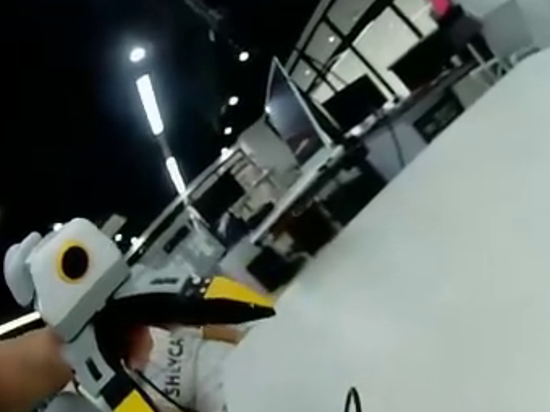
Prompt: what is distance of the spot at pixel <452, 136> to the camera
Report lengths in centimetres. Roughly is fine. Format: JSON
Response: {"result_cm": 61}

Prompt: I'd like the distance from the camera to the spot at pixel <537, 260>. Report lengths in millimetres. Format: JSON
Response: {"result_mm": 173}

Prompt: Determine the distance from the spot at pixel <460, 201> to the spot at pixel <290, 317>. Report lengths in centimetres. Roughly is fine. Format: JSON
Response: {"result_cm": 27}

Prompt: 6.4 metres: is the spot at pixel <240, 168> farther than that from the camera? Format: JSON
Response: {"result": false}

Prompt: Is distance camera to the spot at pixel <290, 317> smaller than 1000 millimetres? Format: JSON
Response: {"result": true}

